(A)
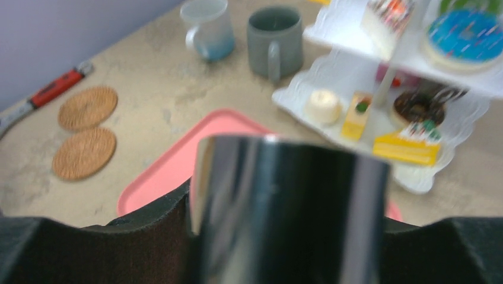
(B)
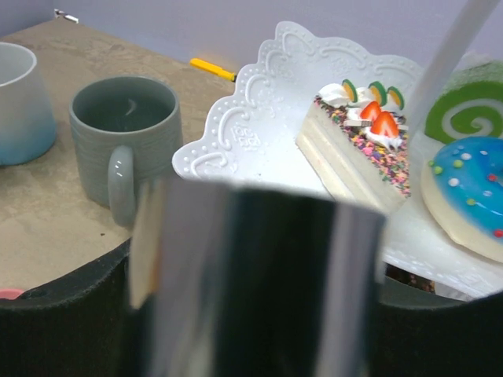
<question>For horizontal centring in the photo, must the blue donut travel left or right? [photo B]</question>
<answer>left</answer>
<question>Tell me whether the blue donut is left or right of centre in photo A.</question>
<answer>right</answer>
